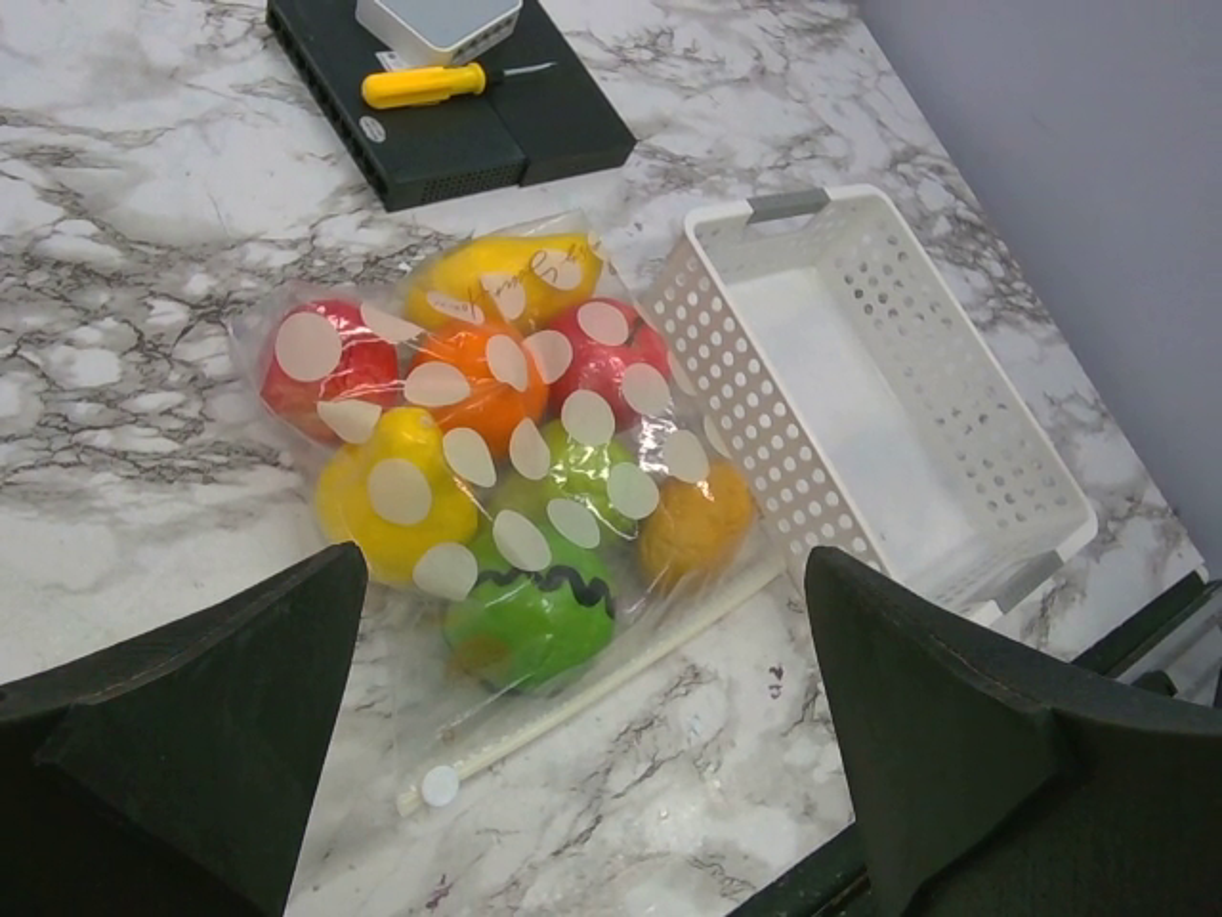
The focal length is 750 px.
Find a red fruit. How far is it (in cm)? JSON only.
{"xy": [354, 363], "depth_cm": 32.6}
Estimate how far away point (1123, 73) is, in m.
0.70
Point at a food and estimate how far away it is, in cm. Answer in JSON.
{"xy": [524, 629], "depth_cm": 30.9}
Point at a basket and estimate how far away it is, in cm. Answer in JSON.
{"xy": [842, 373], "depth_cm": 57.9}
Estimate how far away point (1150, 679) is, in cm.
59.2
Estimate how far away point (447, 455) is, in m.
0.32
